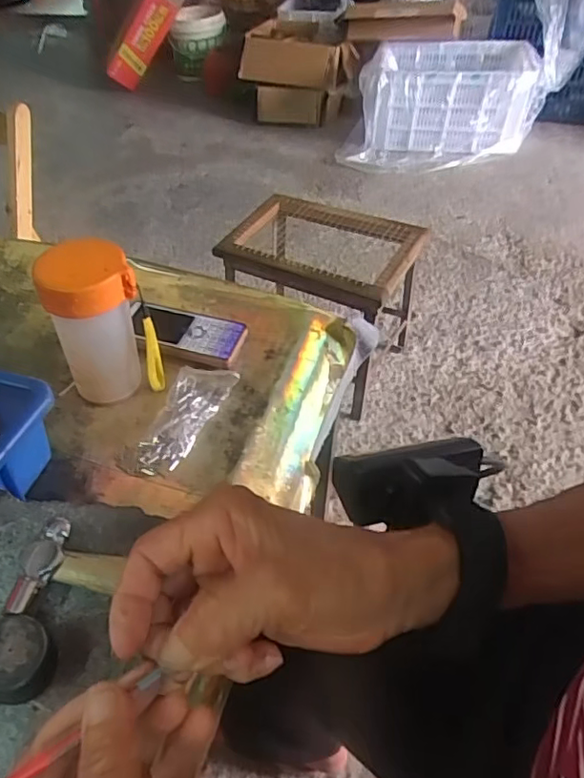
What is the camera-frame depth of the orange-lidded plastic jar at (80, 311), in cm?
47.6
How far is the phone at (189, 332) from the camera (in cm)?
55.9
